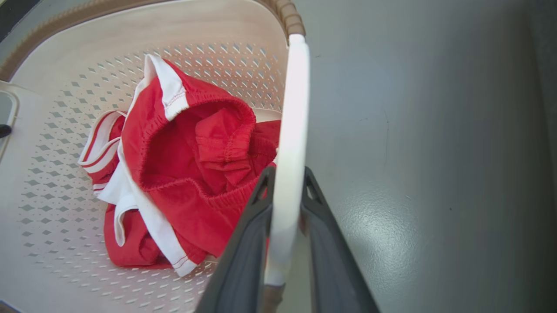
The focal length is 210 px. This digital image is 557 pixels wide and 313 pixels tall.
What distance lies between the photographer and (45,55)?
18.0 centimetres

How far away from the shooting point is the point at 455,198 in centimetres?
21.0

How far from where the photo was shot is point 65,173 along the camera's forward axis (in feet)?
0.73

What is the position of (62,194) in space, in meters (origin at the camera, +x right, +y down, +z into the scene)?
(-0.232, 0.041, 0.221)

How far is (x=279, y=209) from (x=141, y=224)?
7.28 inches

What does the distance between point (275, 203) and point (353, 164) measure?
0.19 m

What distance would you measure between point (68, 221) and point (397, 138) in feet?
1.22

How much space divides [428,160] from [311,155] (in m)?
0.12

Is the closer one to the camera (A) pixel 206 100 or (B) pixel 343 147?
(A) pixel 206 100

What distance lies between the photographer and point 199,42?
17.7 centimetres

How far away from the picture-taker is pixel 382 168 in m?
0.23

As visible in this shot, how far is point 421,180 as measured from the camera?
223 mm

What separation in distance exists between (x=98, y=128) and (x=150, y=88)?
126 millimetres

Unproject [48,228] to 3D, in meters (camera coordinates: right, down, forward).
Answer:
(-0.231, 0.073, 0.203)

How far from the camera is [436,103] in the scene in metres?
0.23

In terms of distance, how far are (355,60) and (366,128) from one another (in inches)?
3.61

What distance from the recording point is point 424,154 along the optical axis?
227 millimetres

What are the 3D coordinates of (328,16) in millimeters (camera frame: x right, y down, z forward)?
(70, -192, 289)

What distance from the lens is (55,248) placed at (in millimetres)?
197

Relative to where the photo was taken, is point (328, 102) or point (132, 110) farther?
point (328, 102)
